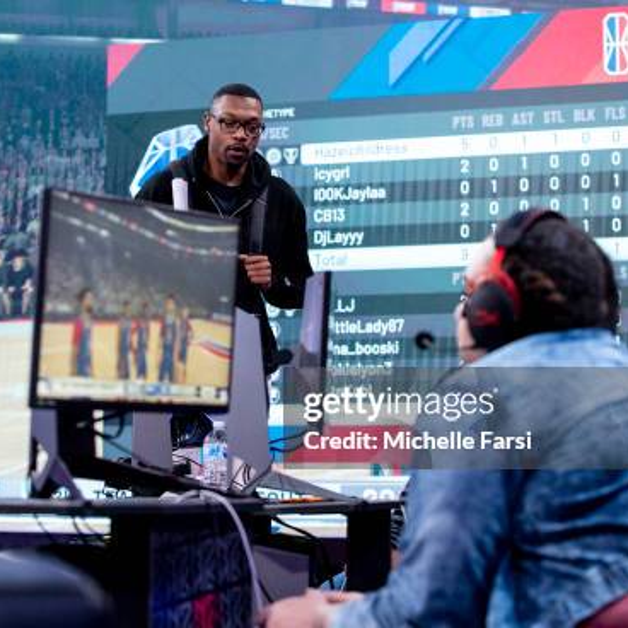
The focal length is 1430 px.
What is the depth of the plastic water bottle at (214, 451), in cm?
320.5
